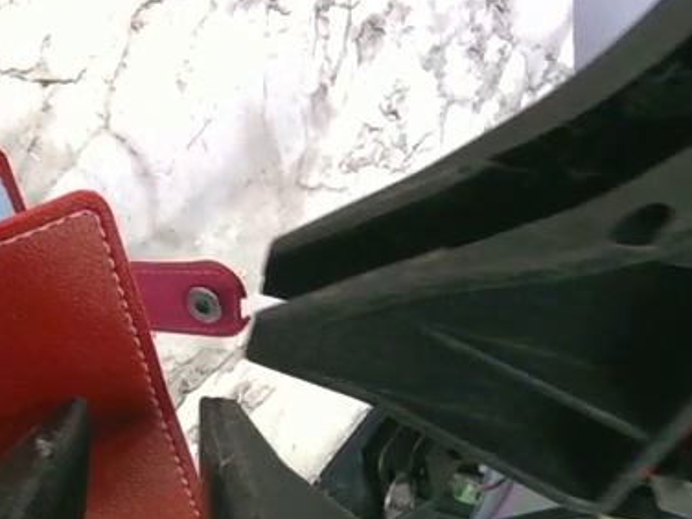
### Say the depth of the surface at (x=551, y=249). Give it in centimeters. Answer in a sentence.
The camera depth at the surface at (x=551, y=249) is 14.8 centimeters.

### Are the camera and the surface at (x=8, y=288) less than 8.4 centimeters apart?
no

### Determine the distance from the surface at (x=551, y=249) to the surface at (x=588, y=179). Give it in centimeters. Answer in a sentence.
distance from the surface at (x=551, y=249) to the surface at (x=588, y=179) is roughly 3.7 centimeters

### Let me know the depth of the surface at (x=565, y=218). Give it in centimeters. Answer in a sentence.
The distance from the camera to the surface at (x=565, y=218) is 15.1 centimeters.

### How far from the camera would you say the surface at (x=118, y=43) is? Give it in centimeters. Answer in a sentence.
Measured from the camera, the surface at (x=118, y=43) is 21.4 centimeters away.

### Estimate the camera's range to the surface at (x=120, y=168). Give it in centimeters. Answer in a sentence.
The range from the camera to the surface at (x=120, y=168) is 21.8 centimeters.

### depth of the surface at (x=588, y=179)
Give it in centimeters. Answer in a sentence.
The image puts the surface at (x=588, y=179) at a depth of 17.9 centimeters.

